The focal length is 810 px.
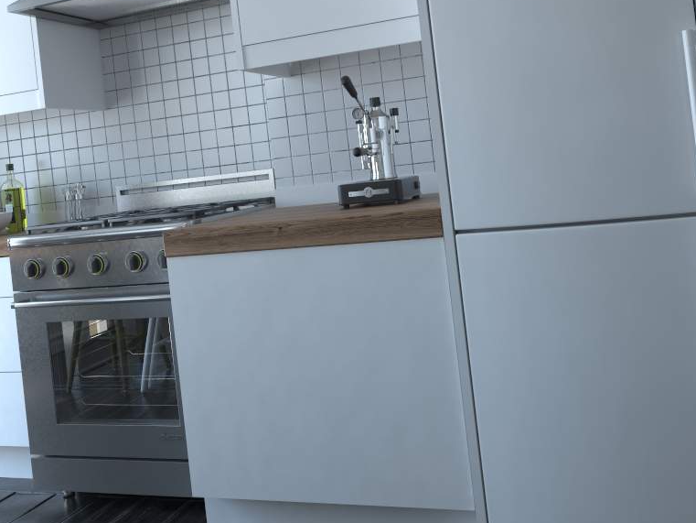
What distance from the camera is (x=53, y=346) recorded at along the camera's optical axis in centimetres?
262

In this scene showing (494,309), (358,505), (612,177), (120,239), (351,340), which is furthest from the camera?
(120,239)

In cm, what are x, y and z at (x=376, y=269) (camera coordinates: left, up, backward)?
(-7, -2, -204)

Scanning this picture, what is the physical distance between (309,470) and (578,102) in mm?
1152

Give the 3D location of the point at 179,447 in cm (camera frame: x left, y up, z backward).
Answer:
(51, -56, -252)

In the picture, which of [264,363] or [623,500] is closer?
[623,500]

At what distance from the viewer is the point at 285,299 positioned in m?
2.13

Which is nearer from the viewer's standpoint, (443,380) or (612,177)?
(612,177)

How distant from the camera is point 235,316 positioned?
2.19 metres

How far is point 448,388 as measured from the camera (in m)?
2.03

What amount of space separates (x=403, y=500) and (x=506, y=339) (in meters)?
0.50

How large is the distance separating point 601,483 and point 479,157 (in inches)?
30.6

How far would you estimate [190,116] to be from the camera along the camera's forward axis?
3070 millimetres

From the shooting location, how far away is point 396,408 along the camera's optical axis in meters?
2.08

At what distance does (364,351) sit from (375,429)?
7.7 inches

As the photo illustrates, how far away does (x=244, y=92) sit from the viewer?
2984 mm

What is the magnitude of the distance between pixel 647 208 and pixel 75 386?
5.93 ft

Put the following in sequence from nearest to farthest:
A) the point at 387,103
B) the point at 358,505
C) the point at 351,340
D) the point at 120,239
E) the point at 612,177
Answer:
the point at 612,177 → the point at 351,340 → the point at 358,505 → the point at 120,239 → the point at 387,103

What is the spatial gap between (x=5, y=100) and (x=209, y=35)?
0.80 m

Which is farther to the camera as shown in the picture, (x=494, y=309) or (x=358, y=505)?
(x=358, y=505)

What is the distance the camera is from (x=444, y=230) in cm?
197

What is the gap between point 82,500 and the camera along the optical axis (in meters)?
2.75

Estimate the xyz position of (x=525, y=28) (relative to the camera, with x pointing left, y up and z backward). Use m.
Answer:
(-0.41, 0.53, -1.81)
